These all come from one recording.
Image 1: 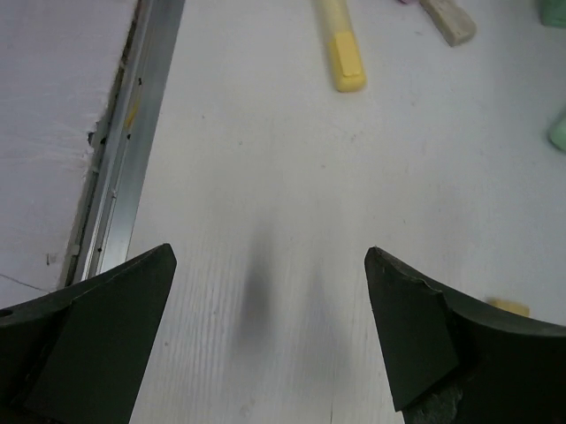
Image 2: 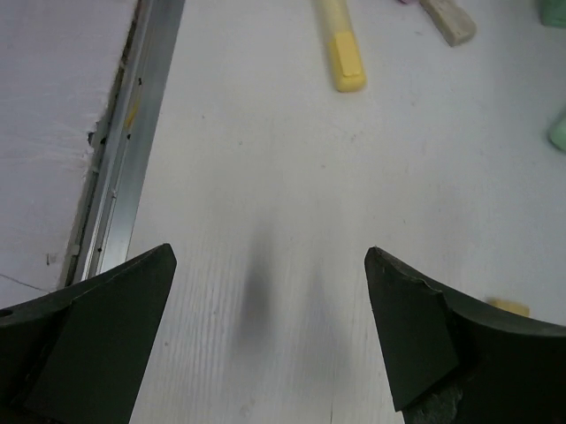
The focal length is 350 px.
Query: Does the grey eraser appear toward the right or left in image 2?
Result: right
